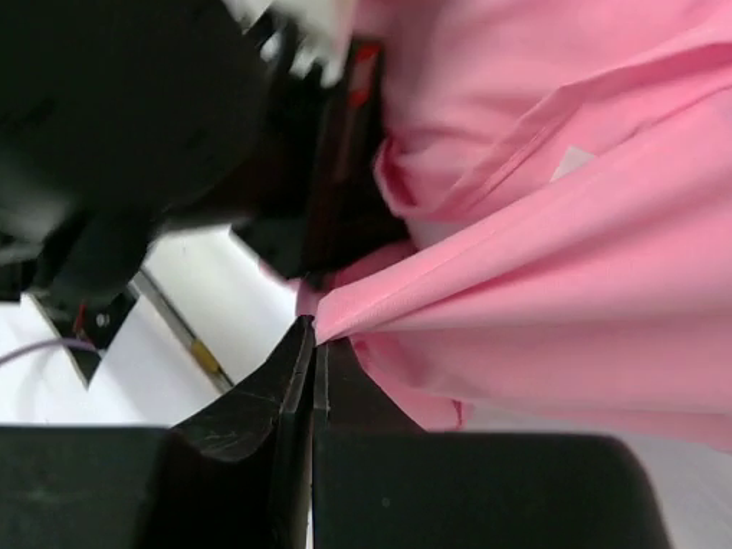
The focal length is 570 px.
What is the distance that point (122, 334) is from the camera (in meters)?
0.557

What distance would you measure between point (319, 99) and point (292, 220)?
4.7cm

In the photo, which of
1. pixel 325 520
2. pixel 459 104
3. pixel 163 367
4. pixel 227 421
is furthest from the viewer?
pixel 163 367

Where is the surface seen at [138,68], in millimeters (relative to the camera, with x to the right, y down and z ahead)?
(-44, -40, 105)

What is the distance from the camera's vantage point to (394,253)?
26.3cm

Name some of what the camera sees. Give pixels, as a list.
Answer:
- pillowcase [619,203]

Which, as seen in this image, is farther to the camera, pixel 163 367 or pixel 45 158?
pixel 163 367

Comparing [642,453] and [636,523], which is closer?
[636,523]

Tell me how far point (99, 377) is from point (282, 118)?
0.479m

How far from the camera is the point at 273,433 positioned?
0.244 feet

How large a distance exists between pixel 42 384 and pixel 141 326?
0.574ft

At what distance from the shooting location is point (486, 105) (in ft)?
0.740

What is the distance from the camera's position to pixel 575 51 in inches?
8.52

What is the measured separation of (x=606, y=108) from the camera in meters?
0.210

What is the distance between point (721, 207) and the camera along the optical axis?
0.157 m

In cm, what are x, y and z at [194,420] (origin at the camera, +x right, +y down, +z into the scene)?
(-2.4, 2.1, 8.0)

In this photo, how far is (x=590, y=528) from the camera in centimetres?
3.1

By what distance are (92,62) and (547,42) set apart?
0.177 meters
